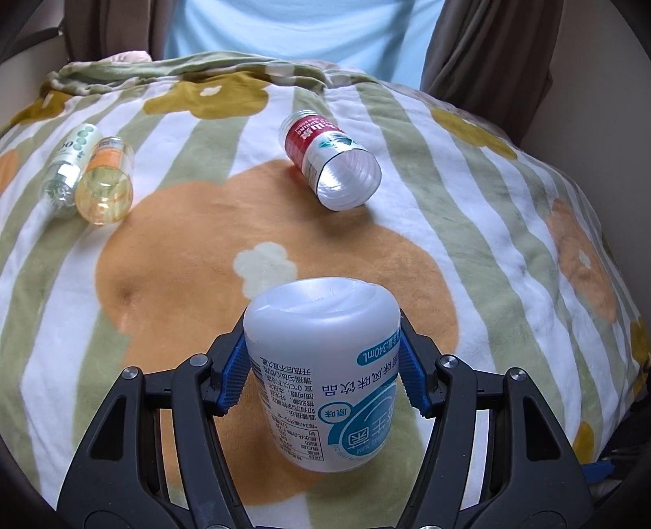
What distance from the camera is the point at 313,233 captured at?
0.743 feet

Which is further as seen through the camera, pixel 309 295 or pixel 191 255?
pixel 191 255

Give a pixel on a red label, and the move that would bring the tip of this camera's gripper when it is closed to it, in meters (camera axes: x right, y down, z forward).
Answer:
(302,138), offset (-0.023, -0.147, 0.102)

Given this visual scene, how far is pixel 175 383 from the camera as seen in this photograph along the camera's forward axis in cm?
6.2

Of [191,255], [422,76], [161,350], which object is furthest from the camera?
[422,76]

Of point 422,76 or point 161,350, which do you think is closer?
point 161,350

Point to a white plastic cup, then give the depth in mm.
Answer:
(322, 358), 77 mm

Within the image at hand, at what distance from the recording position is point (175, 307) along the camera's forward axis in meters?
0.152

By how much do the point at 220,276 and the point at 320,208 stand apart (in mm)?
119

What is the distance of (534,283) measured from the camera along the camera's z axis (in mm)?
244

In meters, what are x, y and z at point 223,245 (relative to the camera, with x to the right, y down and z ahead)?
(-0.085, -0.004, 0.197)

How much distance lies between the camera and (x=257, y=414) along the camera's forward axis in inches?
4.76

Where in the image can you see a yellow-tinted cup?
(107, 185)

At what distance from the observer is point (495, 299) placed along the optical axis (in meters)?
0.216

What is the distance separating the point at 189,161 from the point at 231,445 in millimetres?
296

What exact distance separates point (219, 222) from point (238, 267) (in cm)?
5.4

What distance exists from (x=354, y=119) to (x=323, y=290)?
0.379 meters

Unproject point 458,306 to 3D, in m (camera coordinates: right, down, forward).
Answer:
(0.121, 0.050, 0.203)

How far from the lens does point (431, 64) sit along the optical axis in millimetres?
715

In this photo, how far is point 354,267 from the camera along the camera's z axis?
0.687 ft
